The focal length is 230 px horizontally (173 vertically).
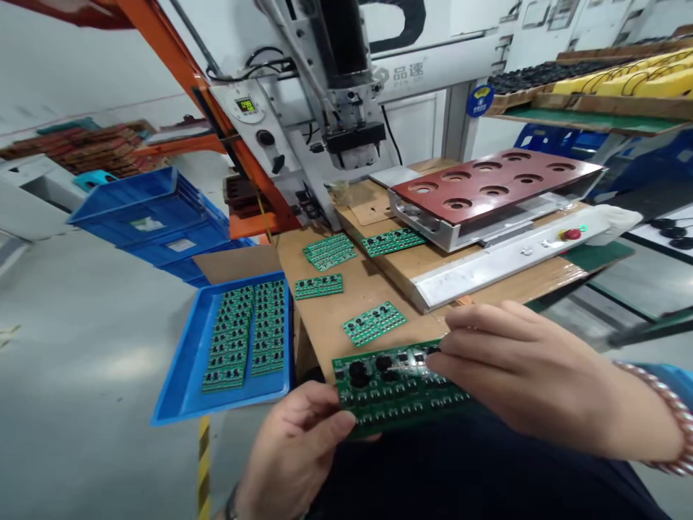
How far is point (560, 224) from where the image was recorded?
0.43 m

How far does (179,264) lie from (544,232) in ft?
4.63

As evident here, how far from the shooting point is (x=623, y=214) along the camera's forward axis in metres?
0.44

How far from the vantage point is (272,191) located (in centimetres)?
86.9

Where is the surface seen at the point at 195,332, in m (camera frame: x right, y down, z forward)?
(-0.552, 0.356, 0.895)

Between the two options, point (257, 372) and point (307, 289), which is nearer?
point (307, 289)

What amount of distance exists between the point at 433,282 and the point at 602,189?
2148 millimetres

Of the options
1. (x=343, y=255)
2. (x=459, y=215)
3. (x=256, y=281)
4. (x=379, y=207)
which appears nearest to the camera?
(x=459, y=215)

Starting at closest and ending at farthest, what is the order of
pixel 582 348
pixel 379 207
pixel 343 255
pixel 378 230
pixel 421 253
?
pixel 582 348 < pixel 421 253 < pixel 378 230 < pixel 379 207 < pixel 343 255

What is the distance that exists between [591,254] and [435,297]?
503 mm

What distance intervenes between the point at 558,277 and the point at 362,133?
1.936ft

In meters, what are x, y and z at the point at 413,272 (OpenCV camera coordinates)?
(0.131, 0.032, 0.421)

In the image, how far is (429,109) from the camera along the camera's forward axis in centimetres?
70.0

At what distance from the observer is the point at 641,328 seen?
839 millimetres

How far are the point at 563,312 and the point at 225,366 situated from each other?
1.45 metres

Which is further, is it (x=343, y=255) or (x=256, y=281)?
(x=256, y=281)

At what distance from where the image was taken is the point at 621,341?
84.6 cm

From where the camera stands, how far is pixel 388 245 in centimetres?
47.1

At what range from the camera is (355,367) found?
176mm

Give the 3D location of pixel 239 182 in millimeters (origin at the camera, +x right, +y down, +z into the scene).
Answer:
(-476, -461, 1081)

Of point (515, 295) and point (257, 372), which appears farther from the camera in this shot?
point (257, 372)

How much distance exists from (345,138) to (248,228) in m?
0.78

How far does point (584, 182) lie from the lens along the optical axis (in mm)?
394
